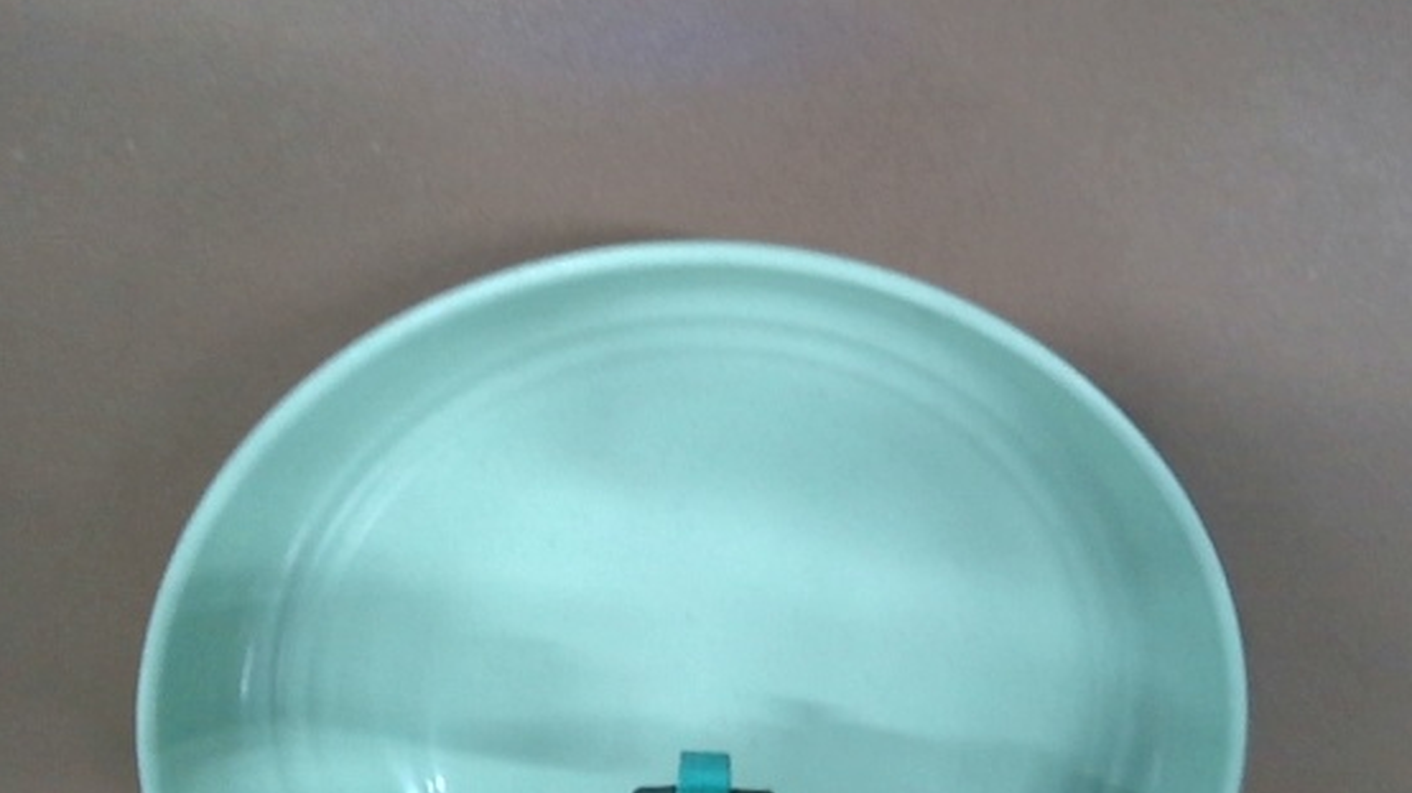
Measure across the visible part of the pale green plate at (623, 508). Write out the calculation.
Actual span ≈ 18.4 cm
Edge pixels: (156, 606), (1237, 632)
Span in the image = √((1237 - 156)² + (632 - 606)²) = 1081 px
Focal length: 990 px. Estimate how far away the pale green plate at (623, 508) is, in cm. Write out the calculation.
Depth = focal length · actual span / span in the image = 990 · 18.4 / 1081 = 16.9 cm
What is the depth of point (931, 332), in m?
0.162
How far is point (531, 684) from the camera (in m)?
0.194
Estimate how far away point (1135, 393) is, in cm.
18.6
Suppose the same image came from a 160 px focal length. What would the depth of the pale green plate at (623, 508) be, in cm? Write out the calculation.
Depth = focal length · actual span / span in the image = 160 · 18.4 / 1081 = 2.7 cm
